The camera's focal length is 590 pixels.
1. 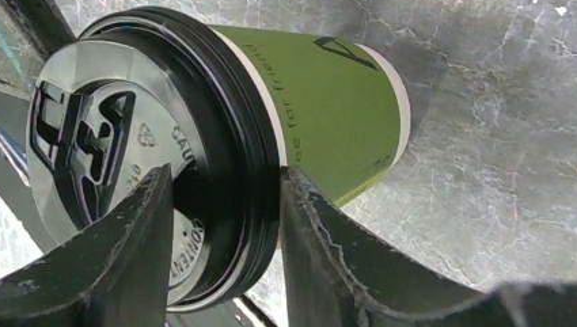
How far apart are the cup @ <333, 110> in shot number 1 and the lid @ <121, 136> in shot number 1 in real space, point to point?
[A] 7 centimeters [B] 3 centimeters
A
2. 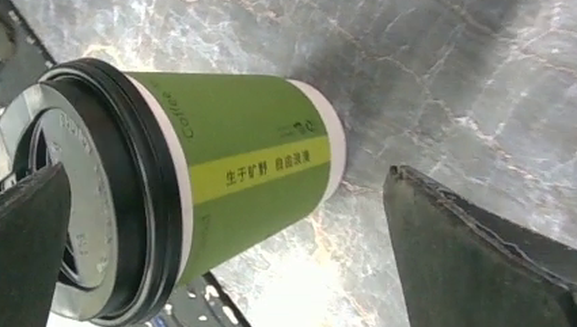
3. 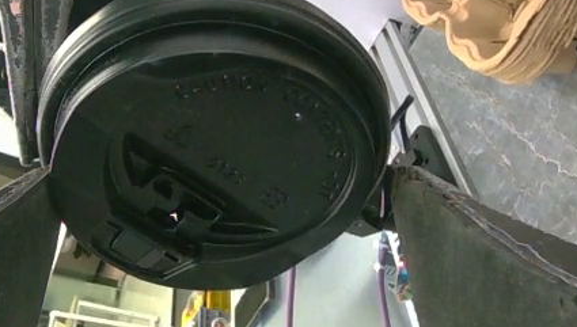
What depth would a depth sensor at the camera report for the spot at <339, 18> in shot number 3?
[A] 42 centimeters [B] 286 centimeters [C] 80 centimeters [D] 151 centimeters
C
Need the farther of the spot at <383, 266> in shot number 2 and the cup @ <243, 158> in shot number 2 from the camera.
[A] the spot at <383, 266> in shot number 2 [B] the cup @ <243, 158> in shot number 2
A
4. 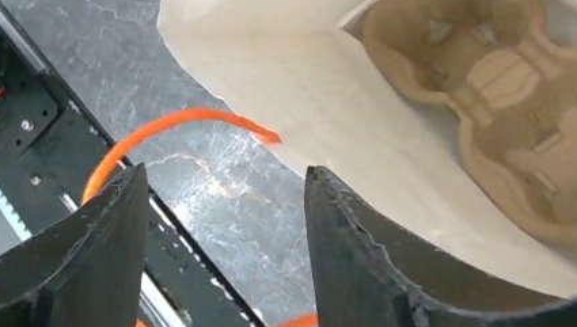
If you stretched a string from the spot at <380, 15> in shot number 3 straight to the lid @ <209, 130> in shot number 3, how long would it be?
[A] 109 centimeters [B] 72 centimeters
B
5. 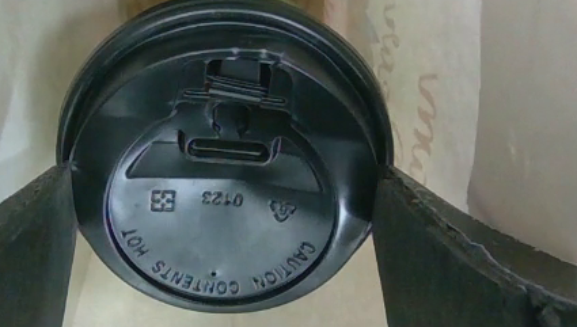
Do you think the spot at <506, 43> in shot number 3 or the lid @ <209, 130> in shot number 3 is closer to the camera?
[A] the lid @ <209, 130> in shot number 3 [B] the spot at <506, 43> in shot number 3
A
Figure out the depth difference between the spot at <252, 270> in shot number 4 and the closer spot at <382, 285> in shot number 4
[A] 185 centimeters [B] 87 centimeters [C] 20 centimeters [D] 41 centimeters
D
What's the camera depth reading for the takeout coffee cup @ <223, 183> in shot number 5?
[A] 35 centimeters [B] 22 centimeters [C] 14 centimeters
C
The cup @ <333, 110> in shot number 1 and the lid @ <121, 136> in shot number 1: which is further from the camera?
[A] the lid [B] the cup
B
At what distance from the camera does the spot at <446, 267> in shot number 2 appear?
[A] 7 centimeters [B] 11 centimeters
B
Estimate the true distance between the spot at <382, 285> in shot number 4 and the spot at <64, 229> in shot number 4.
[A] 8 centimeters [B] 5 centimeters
B
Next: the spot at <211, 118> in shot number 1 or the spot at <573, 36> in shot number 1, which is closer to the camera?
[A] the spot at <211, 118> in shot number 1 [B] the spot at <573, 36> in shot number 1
A
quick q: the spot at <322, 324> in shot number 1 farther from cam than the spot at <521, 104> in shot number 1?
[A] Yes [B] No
B
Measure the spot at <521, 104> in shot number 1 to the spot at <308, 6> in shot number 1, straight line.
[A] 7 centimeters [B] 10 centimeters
B
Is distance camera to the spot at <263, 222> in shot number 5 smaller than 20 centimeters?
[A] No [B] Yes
B
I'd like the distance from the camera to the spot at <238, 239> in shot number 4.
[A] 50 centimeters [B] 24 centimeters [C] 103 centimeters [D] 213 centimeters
A
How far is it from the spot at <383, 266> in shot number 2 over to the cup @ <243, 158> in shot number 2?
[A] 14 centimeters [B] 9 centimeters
B
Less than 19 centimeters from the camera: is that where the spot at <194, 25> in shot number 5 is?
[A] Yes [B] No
A
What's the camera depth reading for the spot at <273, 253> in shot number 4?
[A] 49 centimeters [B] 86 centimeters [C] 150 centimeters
A
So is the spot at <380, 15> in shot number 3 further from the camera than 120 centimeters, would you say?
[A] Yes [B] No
B
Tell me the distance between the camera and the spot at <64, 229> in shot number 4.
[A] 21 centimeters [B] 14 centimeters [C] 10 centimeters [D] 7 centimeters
C
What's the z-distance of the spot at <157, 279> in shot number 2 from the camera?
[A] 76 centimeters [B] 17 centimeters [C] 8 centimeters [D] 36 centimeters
B
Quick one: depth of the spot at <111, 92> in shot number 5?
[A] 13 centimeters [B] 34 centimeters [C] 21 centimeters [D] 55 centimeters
A
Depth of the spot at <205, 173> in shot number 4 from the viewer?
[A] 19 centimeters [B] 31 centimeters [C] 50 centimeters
C
